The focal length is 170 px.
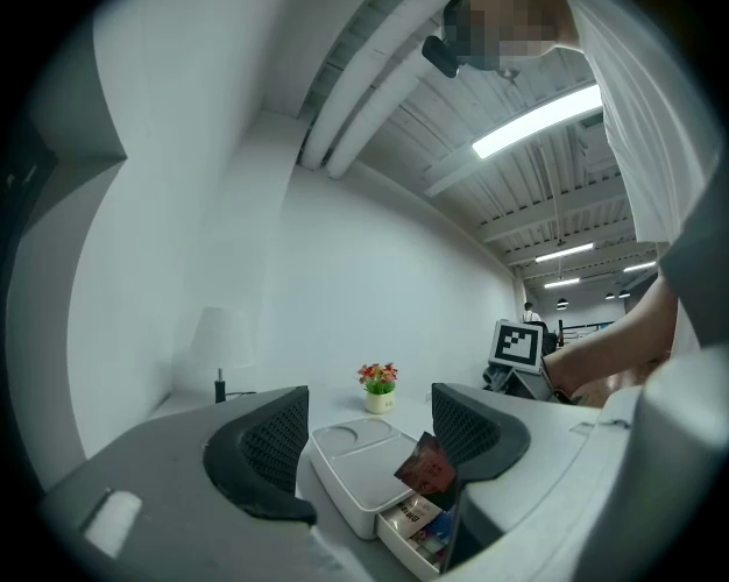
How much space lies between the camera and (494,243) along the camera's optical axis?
117.96 inches

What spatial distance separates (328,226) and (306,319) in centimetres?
71.2

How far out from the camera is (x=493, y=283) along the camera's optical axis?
2.761 m

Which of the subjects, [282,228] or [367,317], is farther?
[367,317]

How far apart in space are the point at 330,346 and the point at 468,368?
1.907m

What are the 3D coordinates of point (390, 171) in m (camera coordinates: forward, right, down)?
(1.659, 0.277, -1.276)

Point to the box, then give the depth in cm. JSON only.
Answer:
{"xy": [346, 452], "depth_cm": 27.1}

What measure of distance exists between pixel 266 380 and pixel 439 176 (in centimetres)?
244.9

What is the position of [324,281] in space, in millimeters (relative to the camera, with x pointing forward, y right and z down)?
(1199, -278, -69)

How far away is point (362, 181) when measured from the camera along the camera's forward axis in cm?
154.6

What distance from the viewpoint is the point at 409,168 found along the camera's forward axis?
6.048ft

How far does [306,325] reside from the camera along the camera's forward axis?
3.572 ft

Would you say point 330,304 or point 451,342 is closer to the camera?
point 330,304

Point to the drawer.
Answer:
(419, 533)

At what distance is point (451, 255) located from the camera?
2.091 meters

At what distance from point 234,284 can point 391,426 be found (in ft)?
2.794

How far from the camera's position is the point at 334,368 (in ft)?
3.708

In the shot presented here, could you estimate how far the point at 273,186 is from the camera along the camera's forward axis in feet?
2.911

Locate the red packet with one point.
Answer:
(427, 467)
